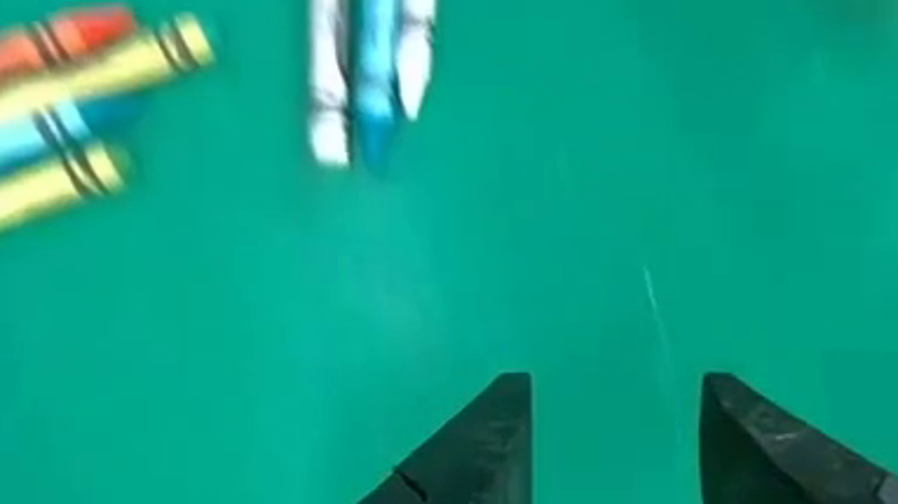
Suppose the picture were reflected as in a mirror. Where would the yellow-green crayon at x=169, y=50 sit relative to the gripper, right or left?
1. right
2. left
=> 1.
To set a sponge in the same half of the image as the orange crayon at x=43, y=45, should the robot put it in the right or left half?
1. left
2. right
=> 1.
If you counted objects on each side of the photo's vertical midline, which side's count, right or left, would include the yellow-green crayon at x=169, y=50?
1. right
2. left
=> 2.
